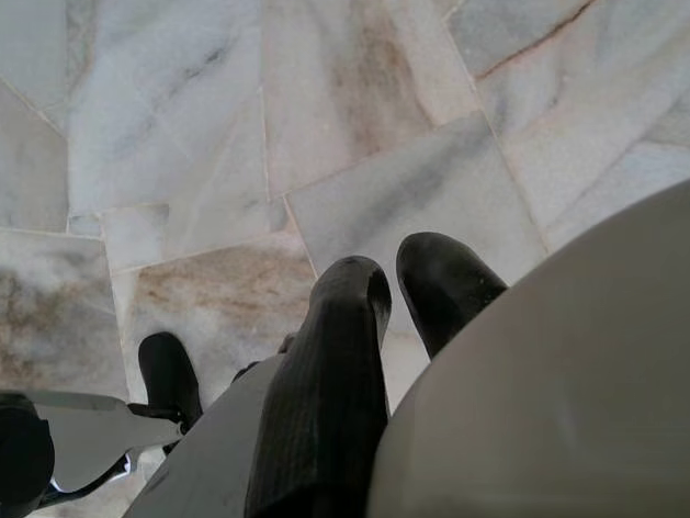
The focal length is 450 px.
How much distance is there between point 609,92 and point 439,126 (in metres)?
0.247

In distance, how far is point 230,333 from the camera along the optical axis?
675 mm

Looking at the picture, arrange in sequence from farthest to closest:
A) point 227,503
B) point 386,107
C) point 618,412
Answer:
point 386,107 > point 227,503 > point 618,412

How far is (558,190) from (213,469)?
0.637m

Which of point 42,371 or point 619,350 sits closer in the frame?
point 619,350

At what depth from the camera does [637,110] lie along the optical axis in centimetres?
63.0

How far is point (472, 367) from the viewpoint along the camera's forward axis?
80 mm

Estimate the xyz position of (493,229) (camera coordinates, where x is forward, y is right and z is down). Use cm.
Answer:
(63.9, 21.3, -4.2)

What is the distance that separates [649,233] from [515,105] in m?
0.639

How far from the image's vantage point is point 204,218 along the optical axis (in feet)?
2.151

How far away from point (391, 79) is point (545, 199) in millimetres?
282

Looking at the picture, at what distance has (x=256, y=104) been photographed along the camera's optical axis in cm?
65.6

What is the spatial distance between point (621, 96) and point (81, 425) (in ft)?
2.516

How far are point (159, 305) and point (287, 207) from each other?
0.244 m

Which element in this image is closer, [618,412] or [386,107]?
[618,412]

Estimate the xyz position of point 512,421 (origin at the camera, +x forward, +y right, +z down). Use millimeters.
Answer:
(71, 27, 26)

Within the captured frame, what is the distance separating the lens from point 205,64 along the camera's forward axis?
26.02 inches

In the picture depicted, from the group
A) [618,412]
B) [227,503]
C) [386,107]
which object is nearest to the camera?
[618,412]

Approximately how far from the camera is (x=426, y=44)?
64.2cm

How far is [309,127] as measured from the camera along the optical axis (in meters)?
0.650

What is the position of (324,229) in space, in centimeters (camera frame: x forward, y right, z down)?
(65.3, -3.1, -4.3)

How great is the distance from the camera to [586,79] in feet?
2.078
